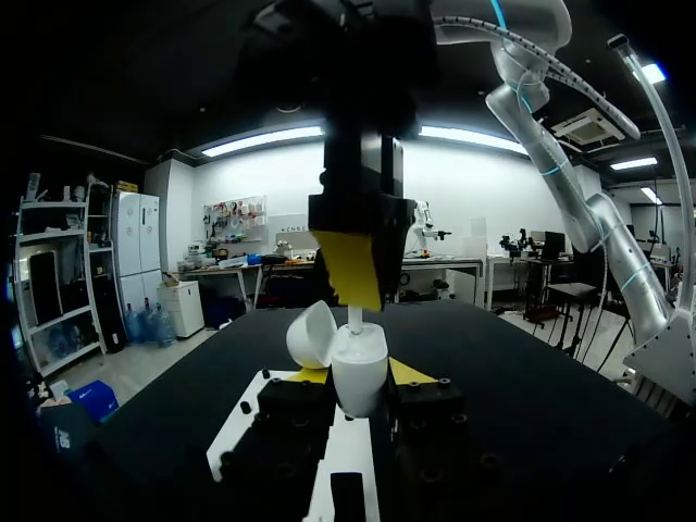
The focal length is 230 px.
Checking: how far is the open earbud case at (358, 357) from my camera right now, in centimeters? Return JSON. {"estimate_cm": 10.3}
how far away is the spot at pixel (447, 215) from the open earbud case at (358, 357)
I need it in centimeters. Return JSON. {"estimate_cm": 327.0}
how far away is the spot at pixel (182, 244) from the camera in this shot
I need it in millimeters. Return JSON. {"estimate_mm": 2744}
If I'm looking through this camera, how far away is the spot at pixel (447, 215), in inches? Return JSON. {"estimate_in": 119.2}
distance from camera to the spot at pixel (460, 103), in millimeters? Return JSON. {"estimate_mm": 2312}
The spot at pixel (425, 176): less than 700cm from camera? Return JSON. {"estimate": true}
